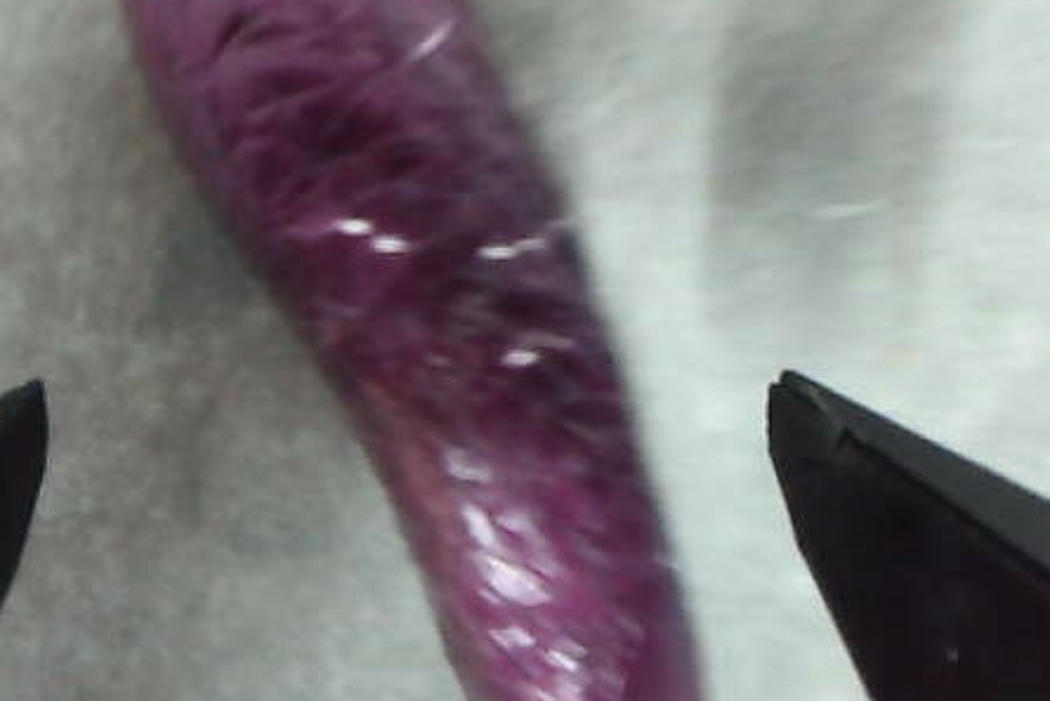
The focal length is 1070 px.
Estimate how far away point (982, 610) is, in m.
0.09
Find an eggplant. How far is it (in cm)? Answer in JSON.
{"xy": [324, 76], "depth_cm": 11.5}
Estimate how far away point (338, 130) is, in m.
0.12
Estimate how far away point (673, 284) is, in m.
0.17
